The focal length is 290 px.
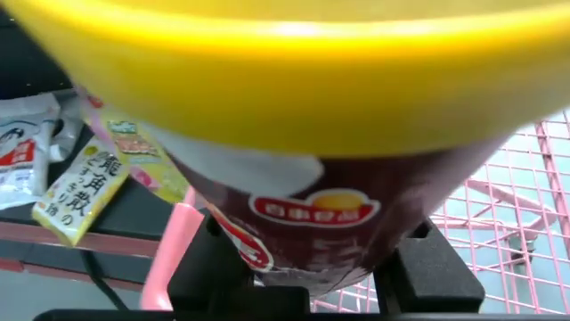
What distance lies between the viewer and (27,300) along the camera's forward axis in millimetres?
924

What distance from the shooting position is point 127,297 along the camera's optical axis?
87.5 centimetres

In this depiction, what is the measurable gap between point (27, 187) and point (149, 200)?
0.750 feet

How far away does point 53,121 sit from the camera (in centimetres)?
54.5

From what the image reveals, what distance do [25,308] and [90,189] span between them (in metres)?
0.773

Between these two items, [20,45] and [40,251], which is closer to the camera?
[20,45]

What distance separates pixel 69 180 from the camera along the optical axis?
0.490 m

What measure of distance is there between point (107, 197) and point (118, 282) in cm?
52.9

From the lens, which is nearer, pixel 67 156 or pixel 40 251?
pixel 67 156

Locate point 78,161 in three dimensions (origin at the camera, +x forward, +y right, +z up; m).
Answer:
(0.512, -0.357, 0.000)

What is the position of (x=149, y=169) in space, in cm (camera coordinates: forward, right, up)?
(39.2, -17.9, -1.1)

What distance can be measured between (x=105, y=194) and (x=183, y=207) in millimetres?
335

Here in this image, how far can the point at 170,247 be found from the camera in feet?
0.626

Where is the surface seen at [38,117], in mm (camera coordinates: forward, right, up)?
(553, -461, 84)

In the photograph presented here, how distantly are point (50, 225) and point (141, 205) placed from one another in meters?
0.141

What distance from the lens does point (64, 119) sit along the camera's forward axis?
56.2 cm

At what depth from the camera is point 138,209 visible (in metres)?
0.469

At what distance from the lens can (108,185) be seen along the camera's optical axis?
0.471 meters

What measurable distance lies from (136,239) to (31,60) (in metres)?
0.433

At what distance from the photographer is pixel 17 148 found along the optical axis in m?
0.527
